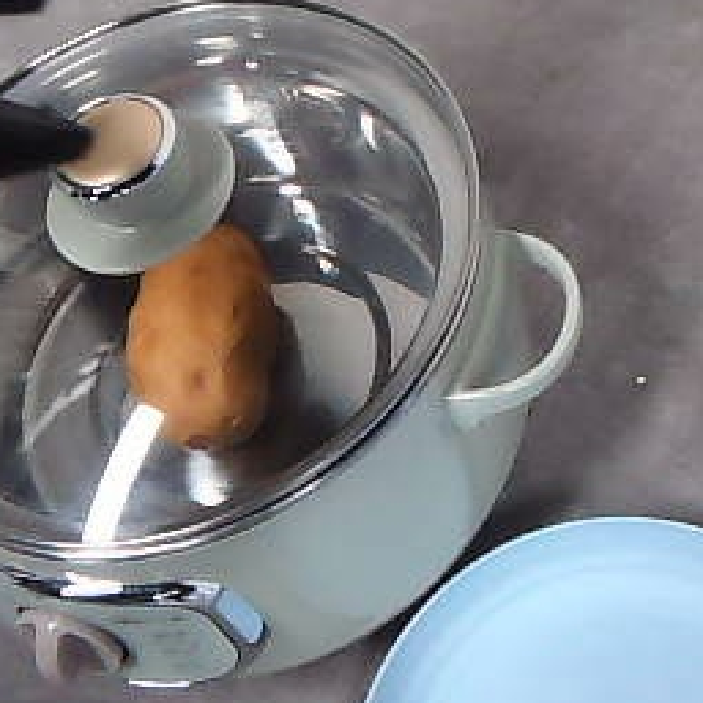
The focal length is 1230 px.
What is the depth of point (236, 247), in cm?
50.0
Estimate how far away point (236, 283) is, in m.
0.487
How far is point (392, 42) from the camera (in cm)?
49.6
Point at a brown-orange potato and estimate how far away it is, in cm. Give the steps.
Pixel: (206, 335)
Endpoints: (127, 337), (280, 337)
Apparent size = 280 − 127 = 153 px
True size ≈ 6.0 cm
Depth = focal length × true size ÷ apparent size = 1230 × 6.0 ÷ 153 = 48.2 cm
